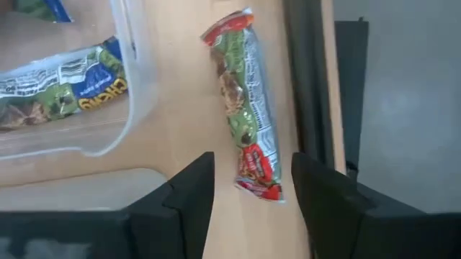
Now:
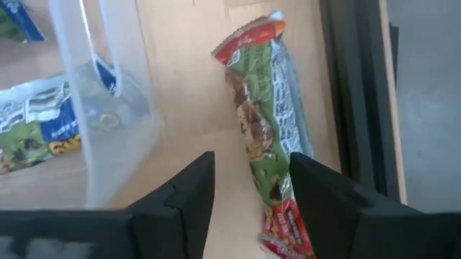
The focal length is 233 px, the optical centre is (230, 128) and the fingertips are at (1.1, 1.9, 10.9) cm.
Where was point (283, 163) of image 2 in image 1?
[251, 118]
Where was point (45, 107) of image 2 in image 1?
[74, 73]
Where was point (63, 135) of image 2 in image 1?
[89, 94]
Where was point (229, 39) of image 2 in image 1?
[213, 27]
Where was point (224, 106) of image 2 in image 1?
[209, 76]
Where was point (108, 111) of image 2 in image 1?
[120, 77]
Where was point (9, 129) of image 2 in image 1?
[45, 90]
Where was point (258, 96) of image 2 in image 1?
[234, 68]
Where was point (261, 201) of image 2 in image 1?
[235, 145]
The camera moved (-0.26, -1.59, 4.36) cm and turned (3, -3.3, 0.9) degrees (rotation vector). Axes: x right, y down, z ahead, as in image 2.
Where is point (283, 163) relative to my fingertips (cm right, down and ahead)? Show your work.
Match in image 1: (251, 118)
Lens distortion: small
With the camera's turn undone = (251, 118) rotated by (-3, 3.3, -0.9) degrees = (265, 130)
Shift in y = 130 - 163 = -33 px
Pixels from centre = 130 - 128 = 2 px
Depth = (focal length · move down - pixels from centre · move ahead) / shift = (233 · (-1.59) - 2 · 4.36) / (-33) = (-370.47 - 8.72) / (-33) = -379.19 / (-33) = 11.5 cm
Right of the camera = (x - centre x) · depth / focal length = (283 - 230) · 11.5 / 233 = 2.6 cm
Down from the camera = (y - centre y) · depth / focal length = (163 - 128) · 11.5 / 233 = 1.7 cm
Offset = (right, down, depth) - fingertips = (2.6, 1.7, 11.5) - (1.1, 1.9, 10.9) = (1.5, -0.2, 0.6) cm
Between the fingers? maybe
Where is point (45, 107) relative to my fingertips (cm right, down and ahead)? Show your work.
Match in image 1: (74, 73)
Lens distortion: small
With the camera's turn undone = (74, 73) rotated by (-3, 3.3, -0.9) degrees = (94, 90)
Shift in x = 94 - 45 = 49 px
Pixels from centre = 94 - 230 = -136 px
Depth = (focal length · move right - pixels from centre · move ahead) / shift = (233 · (-0.26) - (-136) · 4.36) / 49 = (-60.58 - (-592.96)) / 49 = 532.38 / 49 = 10.9 cm
Right of the camera = (x - centre x) · depth / focal length = (45 - 230) · 10.9 / 233 = -8.7 cm
Down from the camera = (y - centre y) · depth / focal length = (107 - 128) · 10.9 / 233 = -1.0 cm
Offset = (right, down, depth) - fingertips = (-8.7, -1.0, 10.9) - (1.1, 1.9, 10.9) = (-9.8, -2.9, 0.0) cm
Between the fingers? no
